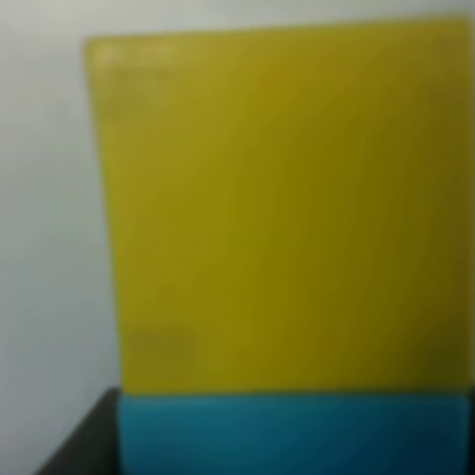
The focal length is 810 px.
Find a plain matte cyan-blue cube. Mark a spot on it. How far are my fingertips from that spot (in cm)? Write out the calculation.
Where the fingertips would meet: pixel (279, 438), depth: about 12.0 cm
Plain matte cyan-blue cube: pixel (294, 459), depth: about 10.5 cm
Ahead = object depth - fingertip depth = 10.5 - 12.0 = -1.5 cm
Right of the fingertips: about 0.1 cm
Down from the fingertips: about -0.1 cm
Straight-line distance = sqrt(ahead^2 + right^2 + down^2) = sqrt((-1.5)^2 + 0.1^2 + (-0.1)^2) = 1.5 cm
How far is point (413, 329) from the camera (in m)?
0.10
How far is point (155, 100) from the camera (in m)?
0.10
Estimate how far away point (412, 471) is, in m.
0.10
